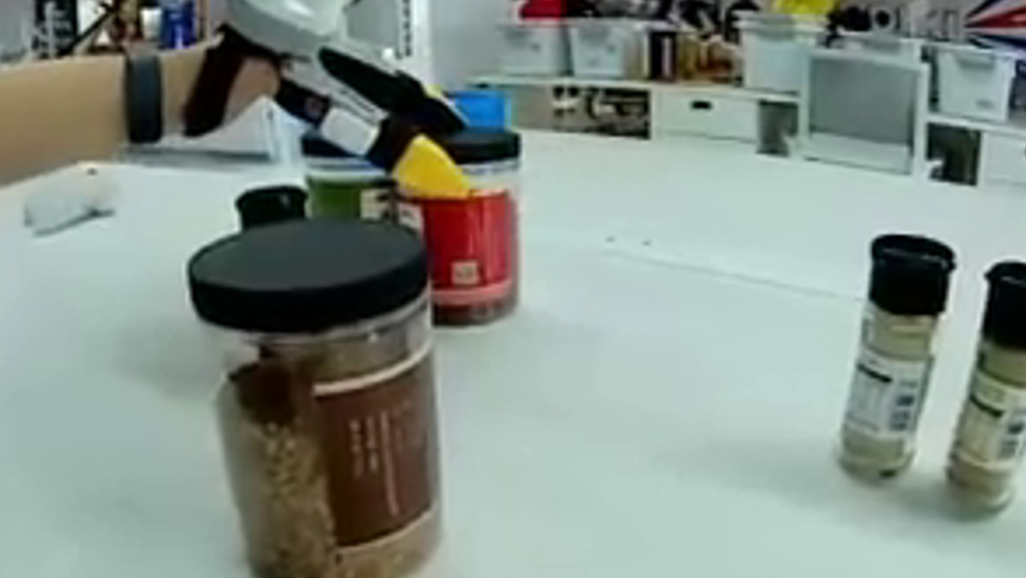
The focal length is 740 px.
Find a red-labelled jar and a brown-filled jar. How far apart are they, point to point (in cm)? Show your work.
Red-labelled jar: pixel (470, 232), depth ≈ 47.4 cm
Brown-filled jar: pixel (316, 303), depth ≈ 21.7 cm
Offset in the image plane ≈ 6.9 cm
Depth offset = 47.4 - 21.7 = 25.7 cm
Straight-line distance = √(offset in the image plane² + depth offset²) = √(6.9² + 25.7²) = 26.6 cm
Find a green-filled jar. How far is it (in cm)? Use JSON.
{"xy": [348, 187], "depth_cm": 51.3}
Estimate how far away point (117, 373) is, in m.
0.44
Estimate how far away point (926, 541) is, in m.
0.25
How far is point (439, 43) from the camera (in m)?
3.02
